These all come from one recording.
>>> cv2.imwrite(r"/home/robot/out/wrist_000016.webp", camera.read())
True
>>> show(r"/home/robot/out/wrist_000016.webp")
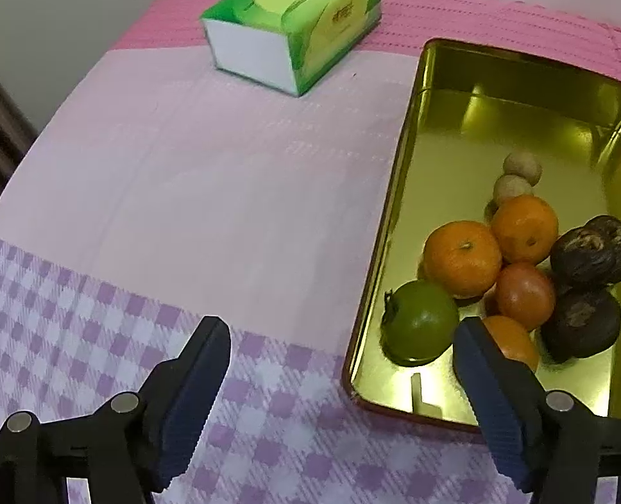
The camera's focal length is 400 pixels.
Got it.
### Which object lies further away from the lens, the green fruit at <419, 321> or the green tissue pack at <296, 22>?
Probably the green tissue pack.

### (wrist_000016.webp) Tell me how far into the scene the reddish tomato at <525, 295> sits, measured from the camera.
Approximately 0.169 meters.

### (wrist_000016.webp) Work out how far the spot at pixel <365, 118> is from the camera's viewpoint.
About 0.270 meters.

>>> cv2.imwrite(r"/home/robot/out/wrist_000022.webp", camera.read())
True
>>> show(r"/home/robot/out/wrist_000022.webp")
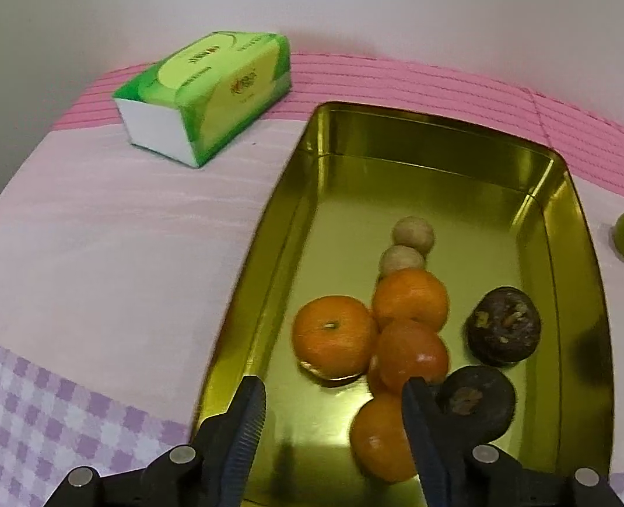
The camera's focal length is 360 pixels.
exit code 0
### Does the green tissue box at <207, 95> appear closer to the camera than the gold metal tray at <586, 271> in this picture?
No.

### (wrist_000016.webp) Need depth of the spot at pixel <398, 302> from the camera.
0.175 meters, roughly.

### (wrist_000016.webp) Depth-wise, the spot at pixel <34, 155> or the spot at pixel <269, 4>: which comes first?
The spot at pixel <269, 4>, by the look of it.

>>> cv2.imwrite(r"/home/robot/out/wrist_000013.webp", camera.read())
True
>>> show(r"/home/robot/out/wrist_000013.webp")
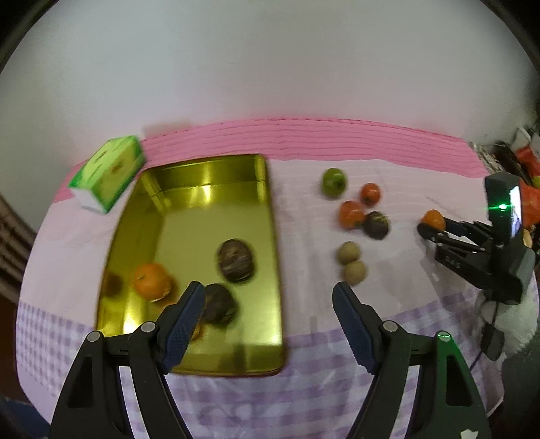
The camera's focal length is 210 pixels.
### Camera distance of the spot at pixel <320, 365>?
Around 0.158 meters.

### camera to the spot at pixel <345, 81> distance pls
0.329 meters from the camera.

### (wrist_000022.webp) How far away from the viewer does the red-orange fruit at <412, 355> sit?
I'd estimate 0.143 meters.

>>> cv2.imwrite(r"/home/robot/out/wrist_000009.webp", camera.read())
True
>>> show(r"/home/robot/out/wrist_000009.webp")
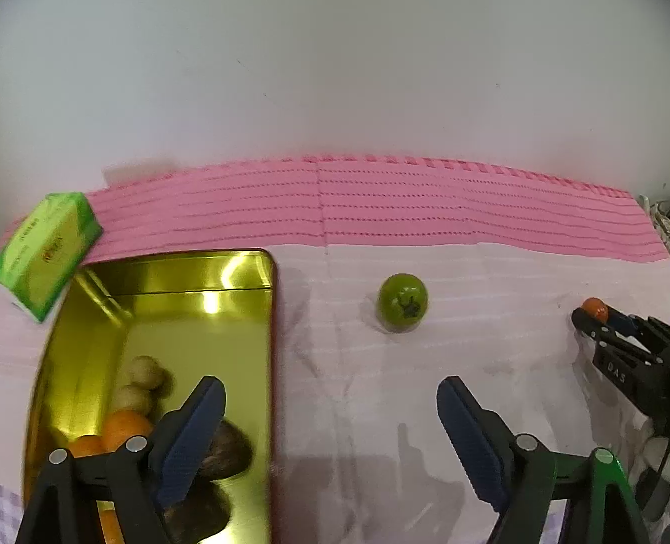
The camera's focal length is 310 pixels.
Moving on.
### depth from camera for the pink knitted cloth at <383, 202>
About 0.316 meters.

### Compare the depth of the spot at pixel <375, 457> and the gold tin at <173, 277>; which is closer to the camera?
That would be the spot at pixel <375, 457>.

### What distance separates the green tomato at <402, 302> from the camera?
Its depth is about 0.203 meters.

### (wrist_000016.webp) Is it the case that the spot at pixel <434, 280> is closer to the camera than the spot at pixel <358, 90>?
Yes.

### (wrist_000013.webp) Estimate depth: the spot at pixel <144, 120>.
It's about 0.353 meters away.

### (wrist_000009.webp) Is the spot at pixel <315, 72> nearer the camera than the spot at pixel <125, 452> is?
No.

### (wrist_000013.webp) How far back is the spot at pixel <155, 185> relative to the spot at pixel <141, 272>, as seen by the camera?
Around 0.088 meters deeper.

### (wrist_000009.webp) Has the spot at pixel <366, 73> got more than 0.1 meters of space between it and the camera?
Yes.

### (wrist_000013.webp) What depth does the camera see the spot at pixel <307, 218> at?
About 0.253 meters.

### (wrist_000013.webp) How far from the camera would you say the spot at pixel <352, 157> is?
It's roughly 0.323 meters from the lens.

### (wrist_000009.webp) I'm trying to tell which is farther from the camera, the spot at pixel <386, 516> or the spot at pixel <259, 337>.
Looks like the spot at pixel <259, 337>.

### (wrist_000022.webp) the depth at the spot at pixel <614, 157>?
Somewhere near 0.279 meters.

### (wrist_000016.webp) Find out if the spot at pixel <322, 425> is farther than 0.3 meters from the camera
No.

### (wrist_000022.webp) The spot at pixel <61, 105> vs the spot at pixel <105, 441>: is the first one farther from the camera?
Yes.

